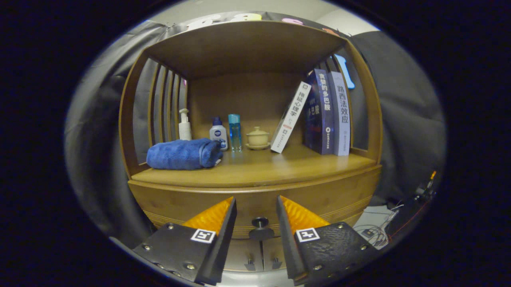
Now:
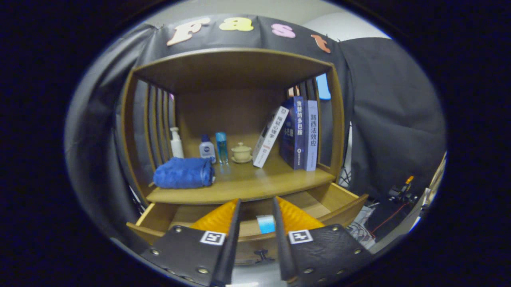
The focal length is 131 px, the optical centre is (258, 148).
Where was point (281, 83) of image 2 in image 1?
[300, 66]
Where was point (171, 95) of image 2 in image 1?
[183, 79]
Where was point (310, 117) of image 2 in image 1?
[337, 89]
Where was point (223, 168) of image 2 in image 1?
[235, 155]
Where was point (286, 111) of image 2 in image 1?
[308, 86]
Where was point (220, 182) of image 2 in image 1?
[225, 165]
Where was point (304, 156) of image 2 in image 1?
[335, 136]
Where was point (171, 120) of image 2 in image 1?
[182, 104]
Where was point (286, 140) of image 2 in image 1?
[311, 121]
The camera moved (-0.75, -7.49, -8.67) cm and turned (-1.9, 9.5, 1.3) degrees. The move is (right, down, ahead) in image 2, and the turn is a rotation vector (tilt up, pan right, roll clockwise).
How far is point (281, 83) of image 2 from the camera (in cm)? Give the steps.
In image 1: (300, 66)
Lens distortion: too large to triangulate
Depth ≈ 47.9 cm
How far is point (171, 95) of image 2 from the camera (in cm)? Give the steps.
In image 1: (183, 79)
Lens distortion: too large to triangulate
Depth ≈ 43.3 cm
